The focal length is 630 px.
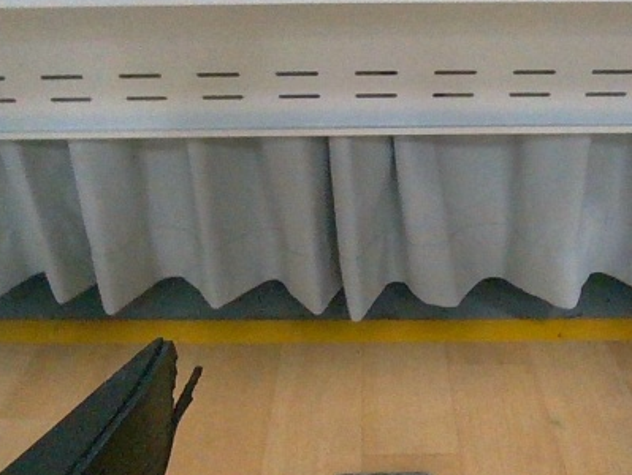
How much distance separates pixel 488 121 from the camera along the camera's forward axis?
0.72m

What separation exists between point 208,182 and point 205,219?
51mm

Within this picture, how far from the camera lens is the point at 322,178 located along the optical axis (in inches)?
32.17

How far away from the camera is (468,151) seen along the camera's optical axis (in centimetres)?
83.1

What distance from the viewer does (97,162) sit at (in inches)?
32.30

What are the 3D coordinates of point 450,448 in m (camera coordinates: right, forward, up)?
(0.162, 0.760, -0.253)

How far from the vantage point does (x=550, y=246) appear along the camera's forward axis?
2.747ft

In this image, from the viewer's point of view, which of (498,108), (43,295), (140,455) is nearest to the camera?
(140,455)

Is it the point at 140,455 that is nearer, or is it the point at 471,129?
the point at 140,455

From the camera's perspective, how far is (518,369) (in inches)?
33.18

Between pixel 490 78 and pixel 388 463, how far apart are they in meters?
0.46

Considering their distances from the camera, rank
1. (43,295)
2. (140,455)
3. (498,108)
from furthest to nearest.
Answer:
1. (43,295)
2. (498,108)
3. (140,455)

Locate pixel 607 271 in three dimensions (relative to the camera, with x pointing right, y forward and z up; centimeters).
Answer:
(43.0, 90.7, -5.1)

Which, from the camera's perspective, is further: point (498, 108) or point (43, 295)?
point (43, 295)

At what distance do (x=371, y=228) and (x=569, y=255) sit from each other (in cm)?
27.1

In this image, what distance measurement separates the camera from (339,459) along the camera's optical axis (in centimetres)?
75.6

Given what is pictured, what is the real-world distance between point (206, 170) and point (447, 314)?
404 millimetres

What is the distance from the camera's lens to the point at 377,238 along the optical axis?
0.86 meters

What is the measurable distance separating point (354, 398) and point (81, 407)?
0.77 m

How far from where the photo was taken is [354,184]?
31.14 inches

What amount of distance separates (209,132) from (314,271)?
24.7cm

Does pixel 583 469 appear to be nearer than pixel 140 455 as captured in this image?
No

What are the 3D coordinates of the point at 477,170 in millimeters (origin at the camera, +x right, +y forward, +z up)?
(221, 849, 92)
